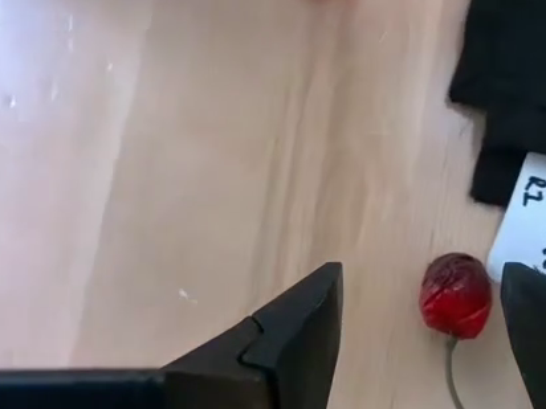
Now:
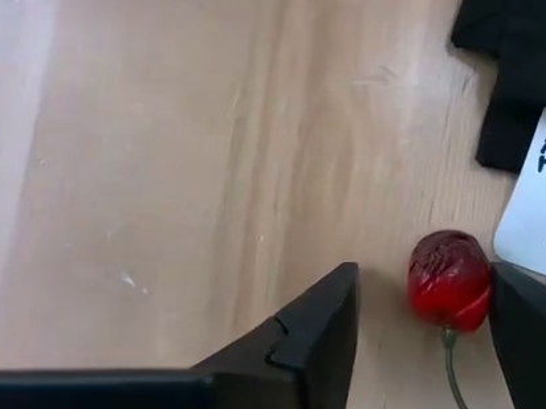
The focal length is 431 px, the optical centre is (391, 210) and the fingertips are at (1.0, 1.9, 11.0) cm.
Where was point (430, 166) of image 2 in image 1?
[431, 200]
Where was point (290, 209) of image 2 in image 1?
[314, 237]
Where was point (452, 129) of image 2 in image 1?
[450, 170]
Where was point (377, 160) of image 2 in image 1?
[387, 196]
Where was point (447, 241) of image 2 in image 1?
[455, 261]
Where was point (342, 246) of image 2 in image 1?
[357, 266]
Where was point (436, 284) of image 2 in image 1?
[444, 295]
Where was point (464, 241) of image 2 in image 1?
[469, 261]
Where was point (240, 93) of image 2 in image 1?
[274, 140]
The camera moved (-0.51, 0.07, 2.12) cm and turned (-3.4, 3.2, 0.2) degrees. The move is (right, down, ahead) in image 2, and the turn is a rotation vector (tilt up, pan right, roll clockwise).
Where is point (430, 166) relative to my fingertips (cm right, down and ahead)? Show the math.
Same point in image 1: (431, 200)
Lens distortion: small
With the camera's turn undone = (431, 200) rotated by (3.4, -3.2, -0.2) degrees = (407, 174)
Disparity in x = 407 - 430 = -23 px
Pixels from centre = 407 - 391 = 16 px
Depth = (focal length * move right - pixels from centre * move ahead) / disparity = (431 * (-0.51) - 16 * 2.12) / (-23) = (-219.81 - 33.92) / (-23) = -253.73 / (-23) = 11.0 cm
Right of the camera = (x - centre x) * depth / focal length = (430 - 391) * 11.0 / 431 = 1.0 cm
Down from the camera = (y - centre y) * depth / focal length = (166 - 210) * 11.0 / 431 = -1.1 cm
From the fingertips = (right, down, depth) - fingertips = (1.0, -1.1, 11.0) - (1.0, 1.9, 11.0) = (0.0, -3.0, 0.0) cm
Between the fingers? no
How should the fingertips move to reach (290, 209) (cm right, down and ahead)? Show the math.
Same point in image 1: (314, 237)
Lens distortion: small
With the camera's turn undone = (314, 237) rotated by (3.4, -3.2, -0.2) degrees = (289, 212)
Disparity in y = 212 - 209 = 3 px, too small to triangulate
Depth by eye ≈ 10.8 cm
Right of the camera = (x - centre x) * depth / focal length = (290 - 391) * 10.8 / 431 = -2.5 cm
Down from the camera = (y - centre y) * depth / focal length = (209 - 210) * 10.8 / 431 = 0.0 cm
From the fingertips = (right, down, depth) - fingertips = (-2.5, 0.0, 10.8) - (1.0, 1.9, 11.0) = (-3.5, -1.9, -0.2) cm
Between the fingers? no
